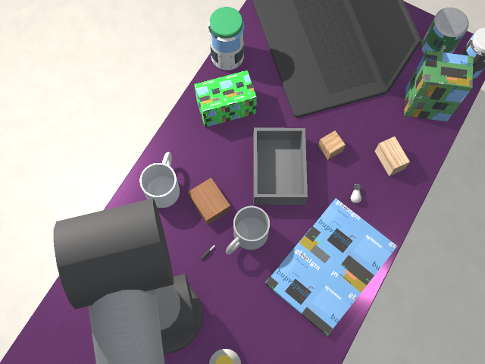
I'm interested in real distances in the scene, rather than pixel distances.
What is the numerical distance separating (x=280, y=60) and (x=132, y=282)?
0.82 metres

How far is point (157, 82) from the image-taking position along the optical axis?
244.4 centimetres

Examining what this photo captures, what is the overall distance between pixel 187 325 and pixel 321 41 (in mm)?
721

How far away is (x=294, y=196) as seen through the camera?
1244 mm

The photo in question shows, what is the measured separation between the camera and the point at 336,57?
1.40 m

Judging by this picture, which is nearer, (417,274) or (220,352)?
(220,352)

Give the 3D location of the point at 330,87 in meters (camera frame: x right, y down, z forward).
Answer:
(0.196, -0.212, 1.370)

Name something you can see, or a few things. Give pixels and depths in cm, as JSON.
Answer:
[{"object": "book", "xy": [330, 266], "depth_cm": 123.5}, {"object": "box", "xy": [439, 86], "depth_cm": 121.9}]

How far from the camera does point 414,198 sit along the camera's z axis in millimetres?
1300

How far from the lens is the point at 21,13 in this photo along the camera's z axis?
2546mm

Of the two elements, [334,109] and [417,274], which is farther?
[417,274]

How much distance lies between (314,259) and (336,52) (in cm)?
48.6

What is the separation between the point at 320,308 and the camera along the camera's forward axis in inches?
47.55

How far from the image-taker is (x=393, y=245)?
1249 mm

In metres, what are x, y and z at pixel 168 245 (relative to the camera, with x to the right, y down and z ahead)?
(-0.153, 0.131, 1.265)

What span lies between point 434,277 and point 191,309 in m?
1.37

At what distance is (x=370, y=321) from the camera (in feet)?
7.03

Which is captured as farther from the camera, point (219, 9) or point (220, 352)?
point (219, 9)
